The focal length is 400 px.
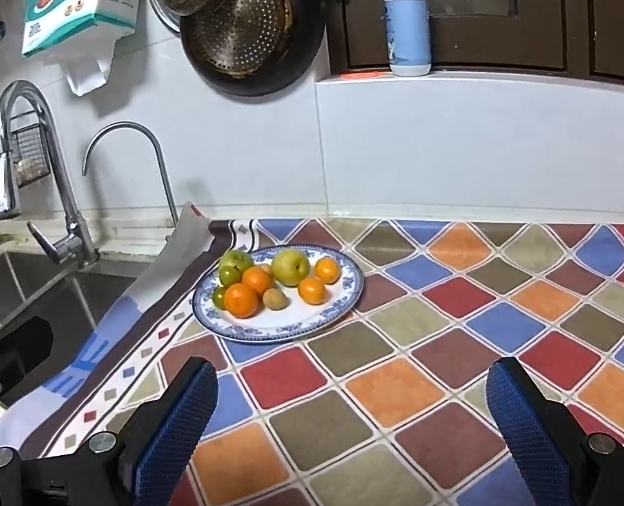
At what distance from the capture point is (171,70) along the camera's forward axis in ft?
1.89

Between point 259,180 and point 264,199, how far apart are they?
3.2 centimetres

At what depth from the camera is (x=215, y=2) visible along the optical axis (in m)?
0.45

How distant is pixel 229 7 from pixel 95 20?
0.671 ft

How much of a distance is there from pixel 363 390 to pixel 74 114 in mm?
753

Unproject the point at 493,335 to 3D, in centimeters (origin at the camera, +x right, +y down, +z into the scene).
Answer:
(18.8, 8.8, 37.9)

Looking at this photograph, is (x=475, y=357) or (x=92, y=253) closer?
(x=475, y=357)

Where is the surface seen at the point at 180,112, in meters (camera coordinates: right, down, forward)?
(-0.221, -0.230, 0.607)

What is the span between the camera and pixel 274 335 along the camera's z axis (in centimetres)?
41.4

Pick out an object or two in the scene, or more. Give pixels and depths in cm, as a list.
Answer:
- blue-rimmed white plate (340, 302): 45.6 cm
- kiwi (276, 300): 46.7 cm

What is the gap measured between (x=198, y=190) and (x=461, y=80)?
1.511 feet

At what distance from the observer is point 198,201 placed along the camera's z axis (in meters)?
0.68

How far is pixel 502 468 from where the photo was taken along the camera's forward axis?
0.24 meters

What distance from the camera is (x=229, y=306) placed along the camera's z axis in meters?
0.45

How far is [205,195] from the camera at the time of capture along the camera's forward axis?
67.1 cm

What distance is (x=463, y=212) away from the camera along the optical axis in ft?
1.78

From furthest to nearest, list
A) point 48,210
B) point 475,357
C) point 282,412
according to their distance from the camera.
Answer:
point 48,210 → point 475,357 → point 282,412

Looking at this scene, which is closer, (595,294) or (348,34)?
(595,294)
